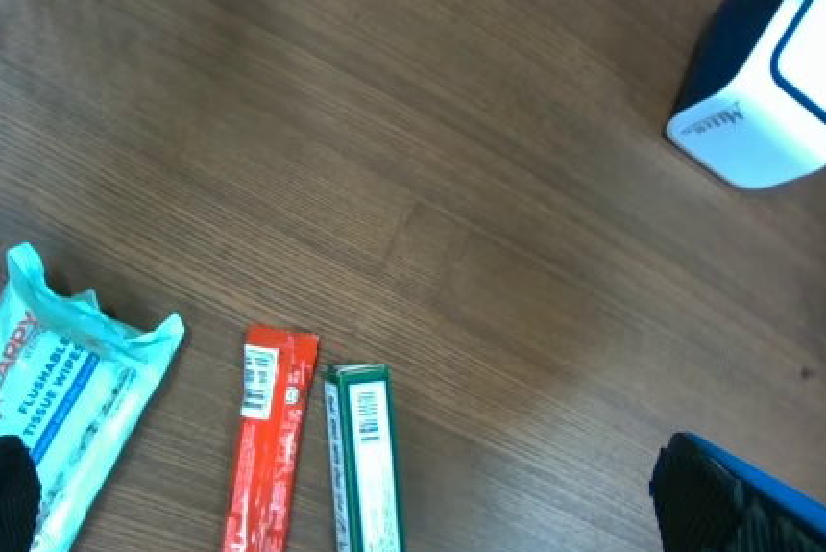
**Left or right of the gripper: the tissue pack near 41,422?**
Should be left.

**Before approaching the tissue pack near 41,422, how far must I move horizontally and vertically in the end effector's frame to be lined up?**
Move 4.7 inches to the left and 3.7 inches down.

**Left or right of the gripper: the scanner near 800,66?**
Should be right.

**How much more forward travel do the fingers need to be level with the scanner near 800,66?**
11.5 inches along the approach axis.

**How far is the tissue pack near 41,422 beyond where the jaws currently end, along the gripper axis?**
Looks like 4.5 inches.

